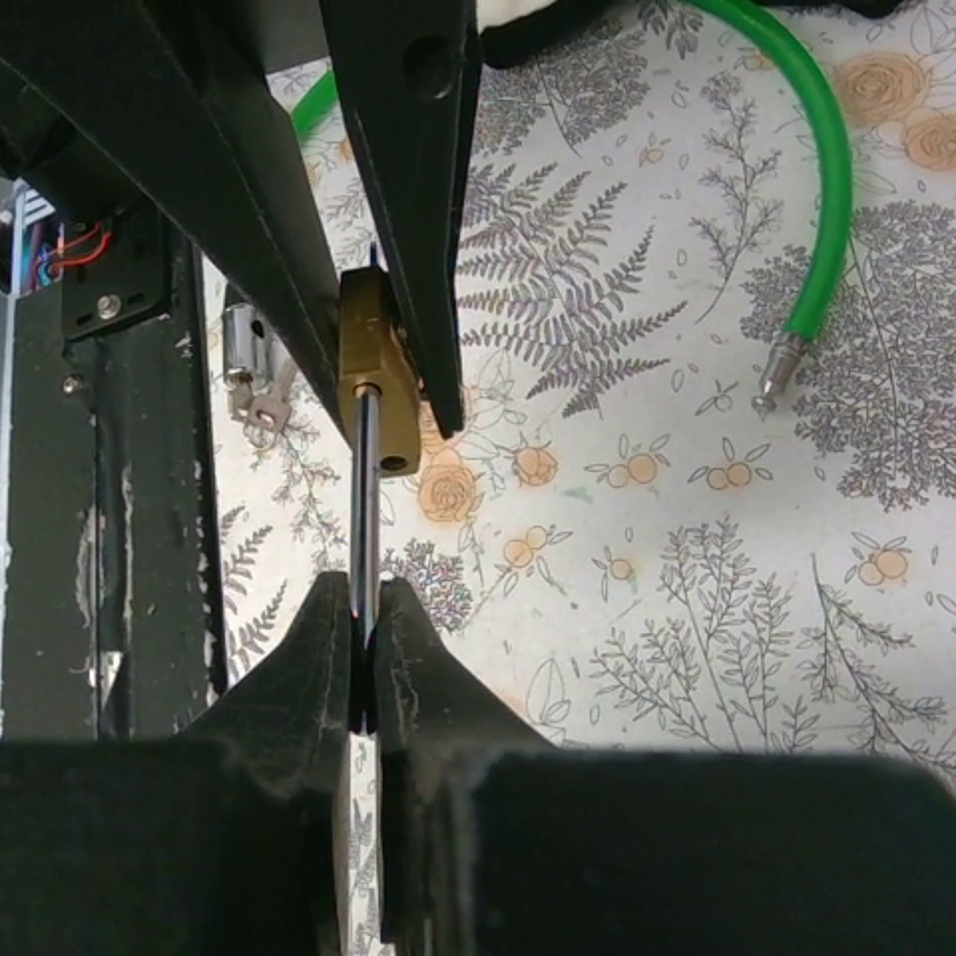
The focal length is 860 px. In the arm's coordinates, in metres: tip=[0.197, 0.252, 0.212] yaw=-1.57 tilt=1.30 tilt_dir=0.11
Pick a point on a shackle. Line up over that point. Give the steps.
Shackle: at (365, 500)
Where the gripper would land: (576, 736)
Offset right in the image ≈ 0.007 m, ignoring height (the point only appears left of the landing spot because of the viewpoint)
Offset up in the image ≈ 0.010 m
Image right, in the arm's axes = (cos(yaw), sin(yaw)) = (cos(-1.57), sin(-1.57)) = (0.001, -1.000)
Image up, in the arm's axes = (-sin(yaw), cos(yaw)) = (1.000, 0.001)
Move = offset right · image right + offset up · image up = 0.007 · (0.001, -1.000) + 0.010 · (1.000, 0.001) = (0.010, -0.007) m
Target = tip + move = (0.197, 0.252) + (0.010, -0.007) = (0.207, 0.245) m
Length of the move = √(0.010² + (-0.007)²) = 0.012 m
Already lined up (within 0.02 m)? 0.012 < 0.02, so yes
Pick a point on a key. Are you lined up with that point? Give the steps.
Key: at (253, 385)
Where the gripper would land: (576, 736)
Offset right in the image ≈ -0.139 m
Offset up in the image ≈ 0.175 m
Image right, in the arm's axes = (cos(yaw), sin(yaw)) = (cos(-1.57), sin(-1.57)) = (0.001, -1.000)
Image up, in the arm's axes = (-sin(yaw), cos(yaw)) = (1.000, 0.001)
Move = offset right · image right + offset up · image up = -0.139 · (0.001, -1.000) + 0.175 · (1.000, 0.001) = (0.175, 0.139) m
Target = tip + move = (0.197, 0.252) + (0.175, 0.139) = (0.372, 0.391) m
Length of the move = √(0.175² + 0.139²) = 0.223 m
Lined up (within 0.02 m)? 0.223 ≥ 0.02, so no
